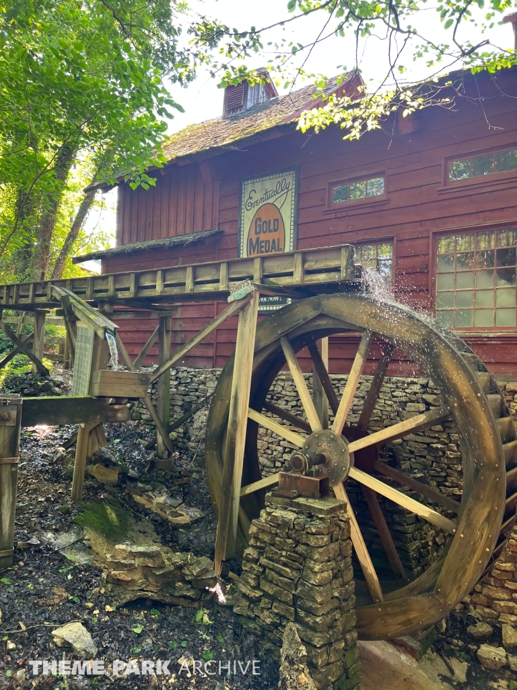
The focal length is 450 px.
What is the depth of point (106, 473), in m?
5.688
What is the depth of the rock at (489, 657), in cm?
470.3
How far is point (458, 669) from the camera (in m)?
4.680
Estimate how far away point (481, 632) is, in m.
4.988
